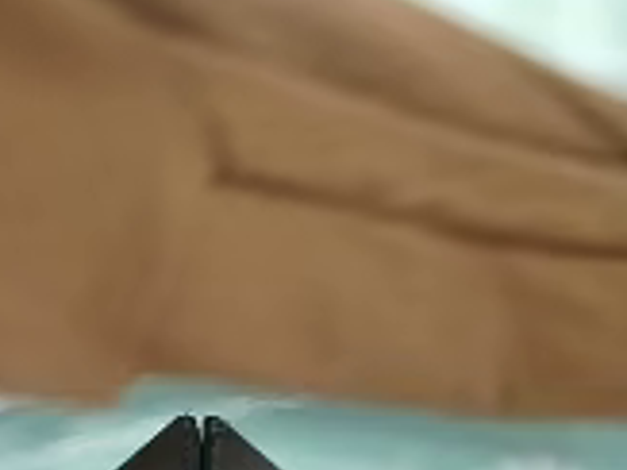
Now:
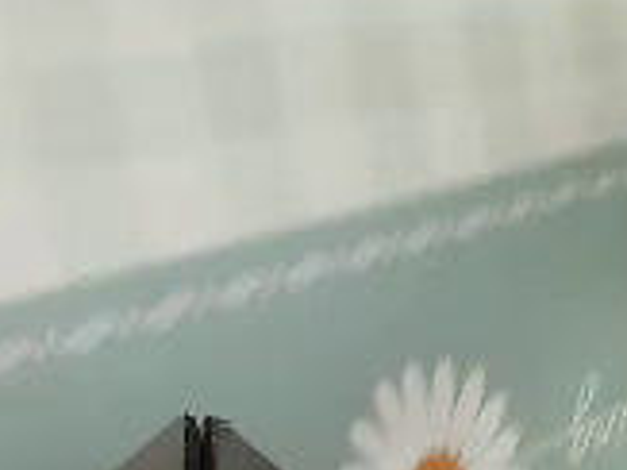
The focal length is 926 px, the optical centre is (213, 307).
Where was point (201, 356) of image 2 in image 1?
[321, 435]
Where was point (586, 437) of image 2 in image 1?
out of view
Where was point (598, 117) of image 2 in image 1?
out of view
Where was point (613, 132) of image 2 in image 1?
out of view
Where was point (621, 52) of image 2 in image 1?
out of view
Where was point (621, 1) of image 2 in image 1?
out of view
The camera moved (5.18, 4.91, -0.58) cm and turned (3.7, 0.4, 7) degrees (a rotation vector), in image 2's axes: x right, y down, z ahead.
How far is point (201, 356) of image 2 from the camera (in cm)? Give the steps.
In image 1: (321, 435)
Lens distortion: small
Corrected for the turn = (321, 435) rotated by (-3.7, -0.4, -7) degrees = (334, 482)
Shift in x = 334 - 201 = 133 px
Pixels from centre = 334 - 213 = 121 px
Depth = (focal length · move right - pixels from centre · move ahead) / shift = (926 · 5.18 - 121 · (-0.58)) / 133 = (4796.68 - (-70.18)) / 133 = 4866.86 / 133 = 36.6 cm
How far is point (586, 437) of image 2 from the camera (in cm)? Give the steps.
In image 1: out of view, so can't triangulate
Depth by eye ≈ 48.2 cm
